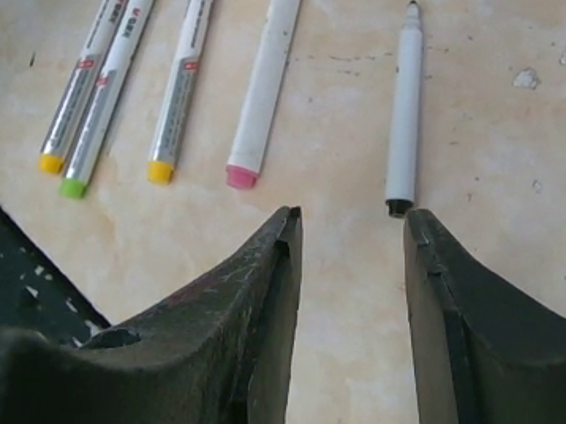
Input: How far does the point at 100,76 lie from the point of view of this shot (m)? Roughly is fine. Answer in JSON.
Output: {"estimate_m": 0.29}
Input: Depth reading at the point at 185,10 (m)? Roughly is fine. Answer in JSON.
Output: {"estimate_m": 0.27}
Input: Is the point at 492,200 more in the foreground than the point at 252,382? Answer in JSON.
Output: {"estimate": false}
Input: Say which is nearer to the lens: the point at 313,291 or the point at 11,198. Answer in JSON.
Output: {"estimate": "point at 313,291"}
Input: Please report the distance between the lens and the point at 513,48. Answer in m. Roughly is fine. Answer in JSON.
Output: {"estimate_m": 0.21}
